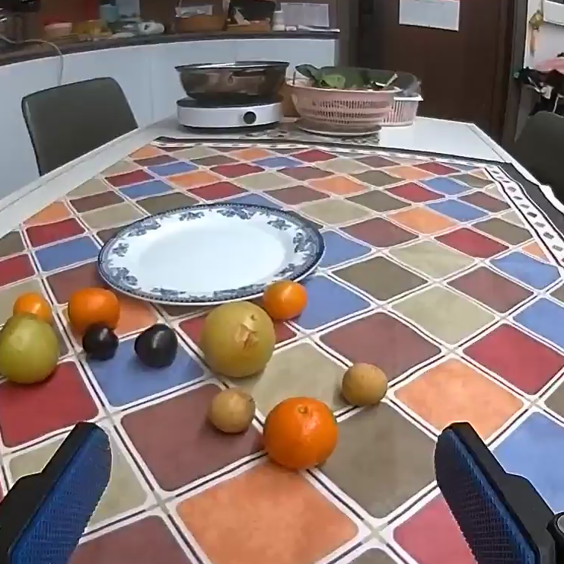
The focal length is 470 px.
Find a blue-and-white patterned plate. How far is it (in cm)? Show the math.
Position in the image: (208, 253)
Edge pixels: (98, 273), (321, 235)
Apparent span = sqrt((321 - 98)**2 + (273 - 235)**2) = 226 px
Physical span ~ 22.2 cm
Distance = focal length * physical span / apparent span = 470 * 22.2 / 226 = 46.2 cm
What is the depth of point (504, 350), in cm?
33.2
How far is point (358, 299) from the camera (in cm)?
39.6
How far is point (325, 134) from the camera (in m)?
0.96
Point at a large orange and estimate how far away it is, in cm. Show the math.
Position in the image: (301, 428)
Edge pixels: (262, 433), (336, 433)
Apparent span = 336 - 262 = 74 px
Physical span ~ 3.9 cm
Distance = focal length * physical span / apparent span = 470 * 3.9 / 74 = 24.8 cm
